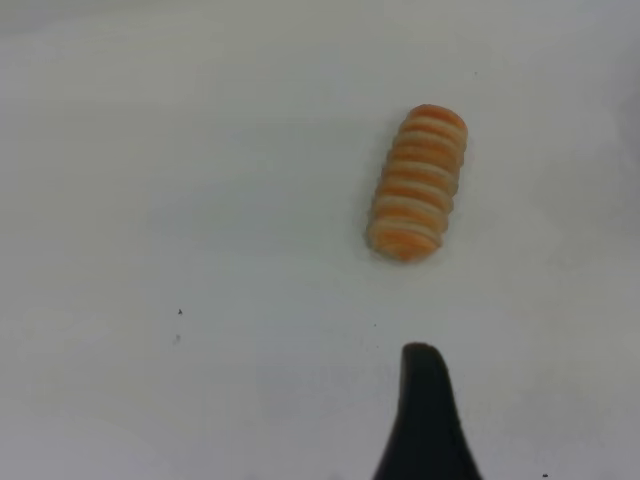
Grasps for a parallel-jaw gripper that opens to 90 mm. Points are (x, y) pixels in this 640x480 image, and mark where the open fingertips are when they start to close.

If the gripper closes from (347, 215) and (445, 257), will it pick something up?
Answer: No

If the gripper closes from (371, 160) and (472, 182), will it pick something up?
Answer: Yes

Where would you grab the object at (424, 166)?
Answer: [[368, 174], [465, 201]]

